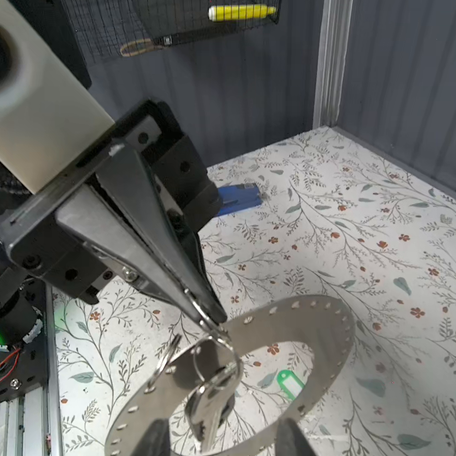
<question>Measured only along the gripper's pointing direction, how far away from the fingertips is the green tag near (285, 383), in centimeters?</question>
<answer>21.3</answer>
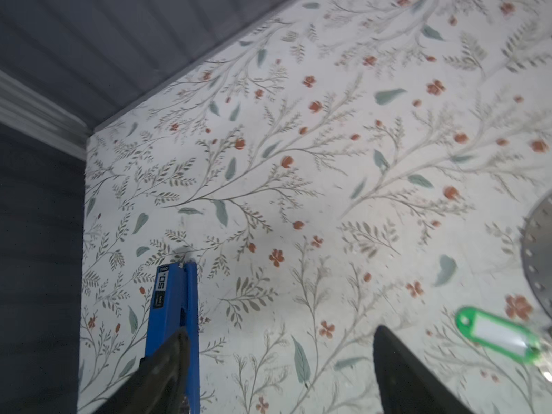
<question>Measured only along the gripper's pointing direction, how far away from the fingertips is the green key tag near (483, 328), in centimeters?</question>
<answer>5.6</answer>
